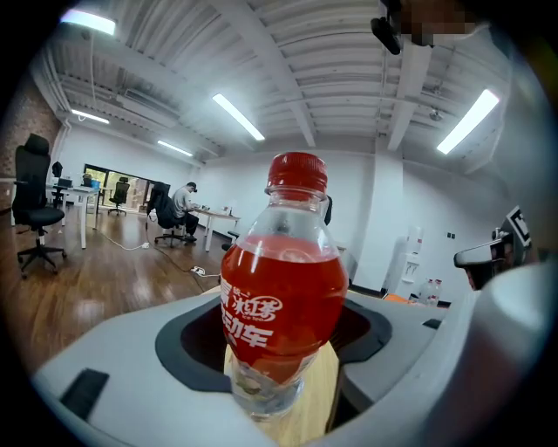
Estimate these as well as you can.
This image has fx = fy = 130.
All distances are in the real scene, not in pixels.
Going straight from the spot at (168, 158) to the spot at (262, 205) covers 4.26 m.
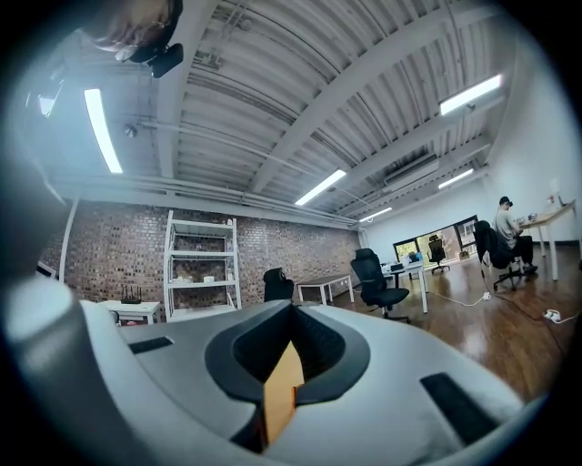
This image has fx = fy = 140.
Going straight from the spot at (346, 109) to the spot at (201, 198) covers 2.89 m.
